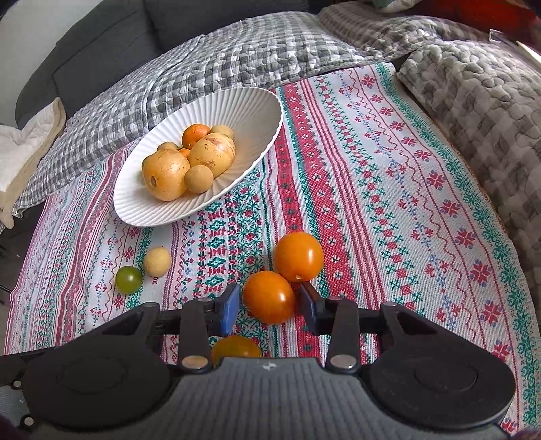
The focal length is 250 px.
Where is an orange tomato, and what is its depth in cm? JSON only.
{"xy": [297, 254], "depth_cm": 15.7}
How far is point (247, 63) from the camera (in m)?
0.321
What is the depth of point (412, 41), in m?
0.222
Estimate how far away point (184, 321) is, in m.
0.077
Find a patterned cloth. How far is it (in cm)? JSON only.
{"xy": [357, 170], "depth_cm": 19.4}
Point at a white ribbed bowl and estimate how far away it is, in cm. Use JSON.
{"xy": [252, 110], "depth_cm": 26.1}
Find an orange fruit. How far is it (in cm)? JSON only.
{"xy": [196, 132], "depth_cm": 26.1}
